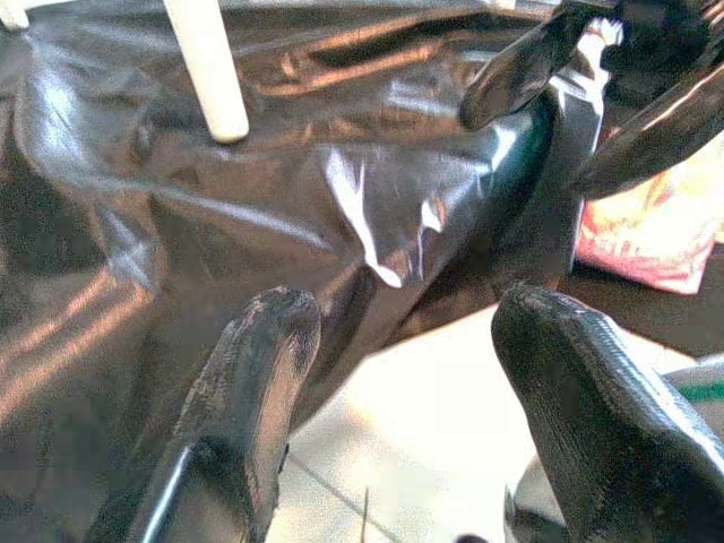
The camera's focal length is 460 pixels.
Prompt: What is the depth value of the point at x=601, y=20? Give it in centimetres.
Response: 21.4 centimetres.

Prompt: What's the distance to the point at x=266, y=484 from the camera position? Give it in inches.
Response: 2.7 inches.

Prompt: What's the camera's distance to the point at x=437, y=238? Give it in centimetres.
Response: 26.3 centimetres.

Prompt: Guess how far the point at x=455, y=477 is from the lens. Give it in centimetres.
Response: 81.5 centimetres.

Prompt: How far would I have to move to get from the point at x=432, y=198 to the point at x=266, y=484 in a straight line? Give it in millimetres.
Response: 207 millimetres.

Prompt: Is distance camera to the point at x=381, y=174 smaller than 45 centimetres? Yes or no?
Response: Yes.

